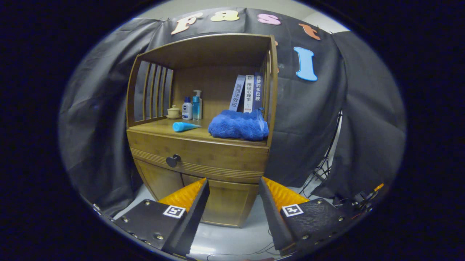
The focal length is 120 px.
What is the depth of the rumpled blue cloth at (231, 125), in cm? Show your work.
True size ≈ 16.1 cm
Opposite edges: (208, 127), (267, 124)
Size in pixels = √((267 − 208)² + (127 − 124)²) = 59 px
Depth = focal length × true size / size in pixels = 120 × 16.1 / 59 = 32.7 cm
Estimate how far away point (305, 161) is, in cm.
77.8
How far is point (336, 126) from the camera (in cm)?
70.0
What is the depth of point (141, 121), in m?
0.429
